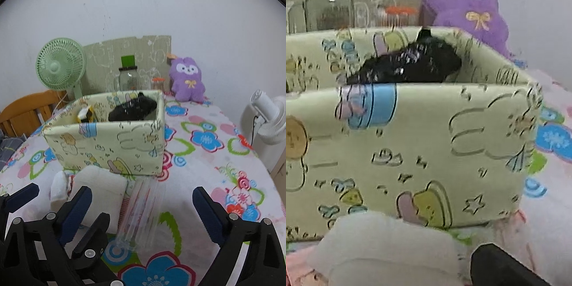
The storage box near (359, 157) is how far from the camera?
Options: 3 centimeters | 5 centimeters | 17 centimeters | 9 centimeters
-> 17 centimeters
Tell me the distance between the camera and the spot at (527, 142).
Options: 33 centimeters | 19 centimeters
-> 19 centimeters
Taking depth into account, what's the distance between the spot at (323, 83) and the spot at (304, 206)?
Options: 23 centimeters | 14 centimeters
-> 14 centimeters
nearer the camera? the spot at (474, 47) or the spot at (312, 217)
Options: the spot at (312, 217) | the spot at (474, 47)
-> the spot at (312, 217)
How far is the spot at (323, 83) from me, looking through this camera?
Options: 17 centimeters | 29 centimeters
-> 29 centimeters
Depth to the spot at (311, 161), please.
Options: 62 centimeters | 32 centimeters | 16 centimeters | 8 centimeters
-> 16 centimeters
